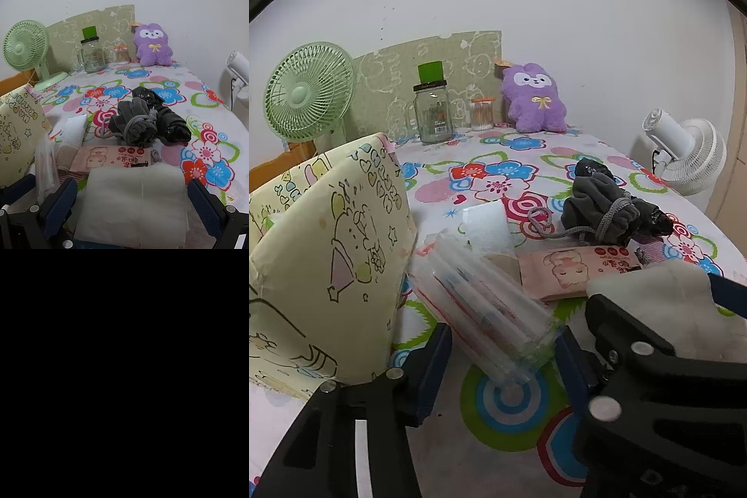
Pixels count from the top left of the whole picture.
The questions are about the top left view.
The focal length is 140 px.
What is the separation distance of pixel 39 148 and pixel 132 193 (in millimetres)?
131

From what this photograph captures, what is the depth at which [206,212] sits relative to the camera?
0.210ft

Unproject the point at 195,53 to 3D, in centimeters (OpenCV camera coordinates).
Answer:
(33.6, -36.0, 54.3)

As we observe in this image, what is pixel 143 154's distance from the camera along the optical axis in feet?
0.493

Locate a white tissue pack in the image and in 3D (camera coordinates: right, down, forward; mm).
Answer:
[74,130], at (-73, 8, 191)

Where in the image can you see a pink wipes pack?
(111, 159)

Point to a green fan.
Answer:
[25, 48]

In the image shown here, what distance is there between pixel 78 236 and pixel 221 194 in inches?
5.42

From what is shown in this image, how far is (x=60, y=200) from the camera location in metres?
0.077

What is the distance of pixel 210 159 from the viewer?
13.6 cm

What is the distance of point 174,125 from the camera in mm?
147

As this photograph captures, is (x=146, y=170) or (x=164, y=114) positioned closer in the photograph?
(x=146, y=170)

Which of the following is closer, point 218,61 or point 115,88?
point 115,88

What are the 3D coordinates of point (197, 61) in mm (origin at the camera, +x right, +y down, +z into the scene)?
(353, -326, 566)

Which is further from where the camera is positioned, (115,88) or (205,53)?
(205,53)

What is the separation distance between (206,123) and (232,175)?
95 millimetres

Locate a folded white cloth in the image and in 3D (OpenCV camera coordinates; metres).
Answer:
(136, 205), at (0.008, 0.059, 0.089)

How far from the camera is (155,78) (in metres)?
0.356

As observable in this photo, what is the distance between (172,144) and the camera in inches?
6.42

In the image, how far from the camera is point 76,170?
147 millimetres

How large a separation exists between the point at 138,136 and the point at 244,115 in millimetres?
1032
